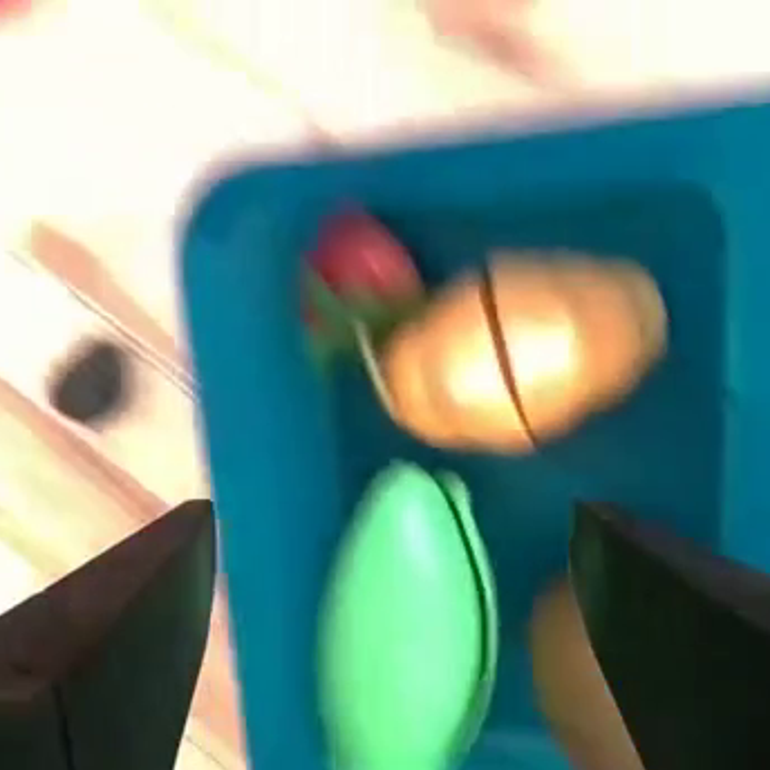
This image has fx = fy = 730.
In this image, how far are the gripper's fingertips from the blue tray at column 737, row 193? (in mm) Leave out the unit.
128
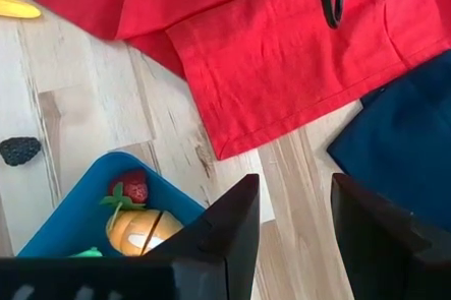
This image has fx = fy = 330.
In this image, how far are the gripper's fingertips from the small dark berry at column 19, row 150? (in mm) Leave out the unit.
260
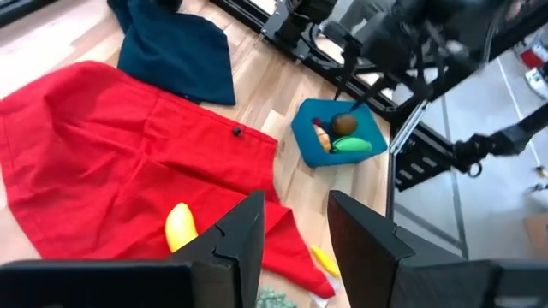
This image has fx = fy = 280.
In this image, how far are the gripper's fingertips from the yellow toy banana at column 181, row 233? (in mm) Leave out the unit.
286
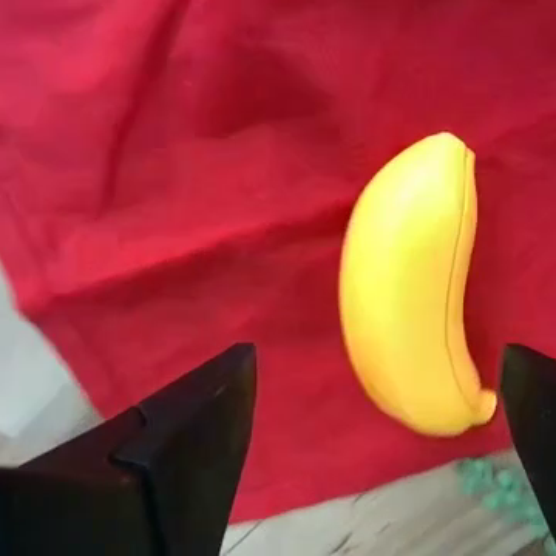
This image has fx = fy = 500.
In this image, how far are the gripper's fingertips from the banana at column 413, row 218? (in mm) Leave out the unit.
42
